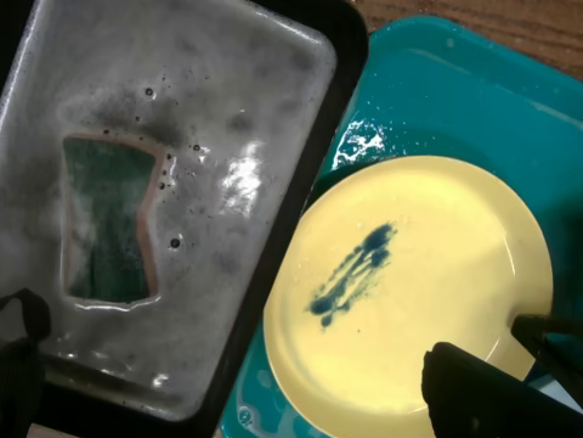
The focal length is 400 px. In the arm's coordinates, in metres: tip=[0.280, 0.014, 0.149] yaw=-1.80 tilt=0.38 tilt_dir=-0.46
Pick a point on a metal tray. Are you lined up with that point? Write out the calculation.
Metal tray: pixel (224, 74)
Where the gripper would land: (210, 252)
Error right in the image: about 0.009 m
Error up in the image: about 0.108 m
Image right, in the arm's axes = (cos(yaw), sin(yaw)) = (cos(-1.80), sin(-1.80)) = (-0.227, -0.974)
Image up, in the arm's axes = (-sin(yaw), cos(yaw)) = (0.974, -0.227)
Move = error right * image right + error up * image up = 0.009 * (-0.227, -0.974) + 0.108 * (0.974, -0.227) = (0.103, -0.033) m
Goal = tip + move = (0.280, 0.014) + (0.103, -0.033) = (0.383, -0.019) m
Distance to move = sqrt(0.103^2 + (-0.033)^2) = 0.108 m
Lined up (within 0.02 m)? 0.108 >= 0.02, so no
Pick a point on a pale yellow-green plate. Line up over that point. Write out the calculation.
Pale yellow-green plate: pixel (415, 269)
Where the gripper would land: (210, 252)
Error right in the image: about 0.138 m
Error up in the image: about -0.013 m
Image right, in the arm's axes = (cos(yaw), sin(yaw)) = (cos(-1.80), sin(-1.80)) = (-0.227, -0.974)
Image up, in the arm's axes = (-sin(yaw), cos(yaw)) = (0.974, -0.227)
Move = error right * image right + error up * image up = 0.138 * (-0.227, -0.974) + (-0.013) * (0.974, -0.227) = (-0.044, -0.131) m
Goal = tip + move = (0.280, 0.014) + (-0.044, -0.131) = (0.236, -0.117) m
Distance to move = sqrt((-0.044)^2 + (-0.131)^2) = 0.138 m
Lined up to begin with (within 0.02 m)? 0.138 >= 0.02, so no
